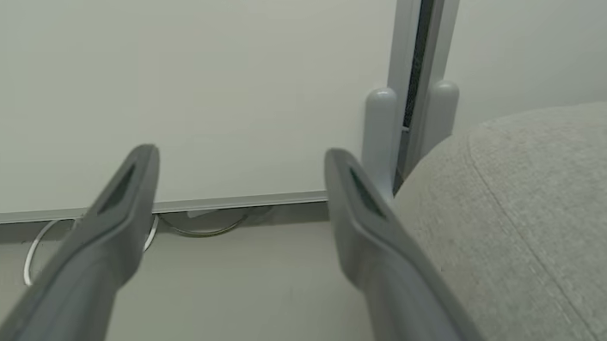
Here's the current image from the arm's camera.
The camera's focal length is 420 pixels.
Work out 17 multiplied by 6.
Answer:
It is 102.
When you look at this photo, can you tell me which of the two, point (439, 25) or the white wall panel seen at (42, 3), is positioned farther away from the camera that took it? Answer in a sentence.
Answer:
Point (439, 25) is the more distant one.
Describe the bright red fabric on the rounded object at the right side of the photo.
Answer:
The fabric on the rounded object at the right is light grey, not red.
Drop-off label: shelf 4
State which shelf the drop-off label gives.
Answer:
The drop-off label gives shelf 4.
Find the depth of point (429, 49). (in cm) Tell me briefly.
Answer:
Somewhere near 54.3 centimeters.
Distance of point (554, 32) from the lens in cm? Tell me briefly.
Answer:
Somewhere near 55.2 centimeters.
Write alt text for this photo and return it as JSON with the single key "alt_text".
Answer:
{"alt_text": "Two grey gripper fingers reach toward a white panel above a grey floor, with cables under the panel and a rounded grey fabric object on the right."}
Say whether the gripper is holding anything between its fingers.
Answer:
No, there is nothing held between the gripper's fingers.
